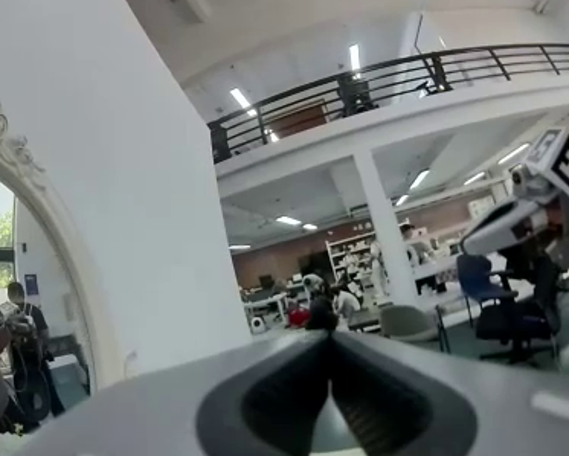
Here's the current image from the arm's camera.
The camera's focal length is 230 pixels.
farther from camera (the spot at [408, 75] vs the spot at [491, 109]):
spot at [408, 75]
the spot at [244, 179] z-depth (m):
3.2
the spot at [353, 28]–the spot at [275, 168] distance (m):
3.5
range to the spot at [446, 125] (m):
2.5
